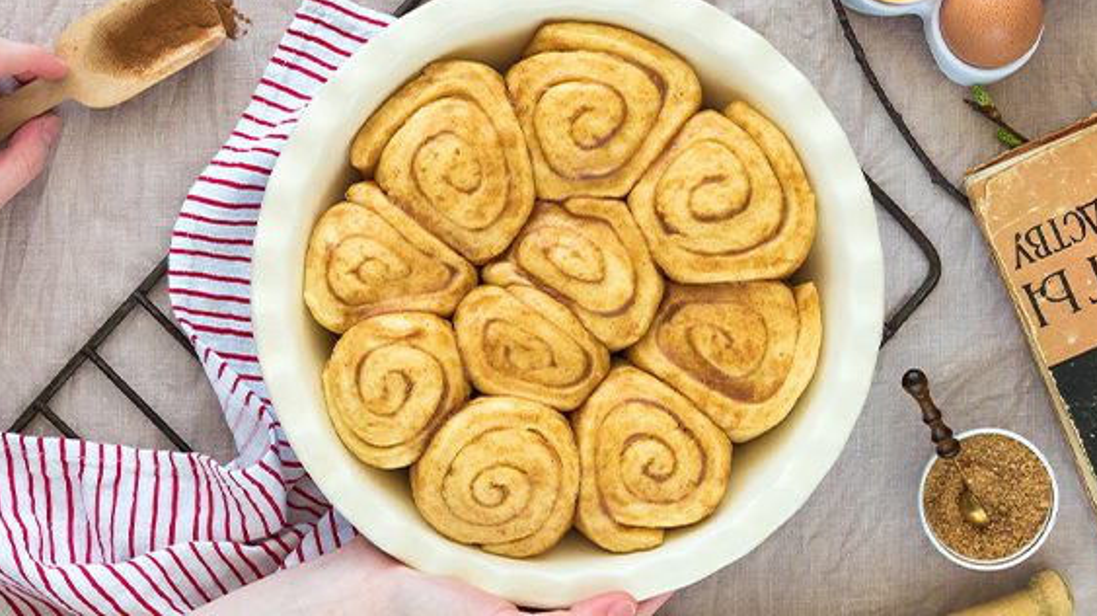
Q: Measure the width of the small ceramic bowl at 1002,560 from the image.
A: 6.3 cm
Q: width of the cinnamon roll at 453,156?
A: 7.4 cm
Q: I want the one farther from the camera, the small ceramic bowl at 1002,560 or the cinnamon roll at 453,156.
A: The small ceramic bowl
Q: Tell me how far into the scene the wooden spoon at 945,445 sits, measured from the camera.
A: 91.6 cm
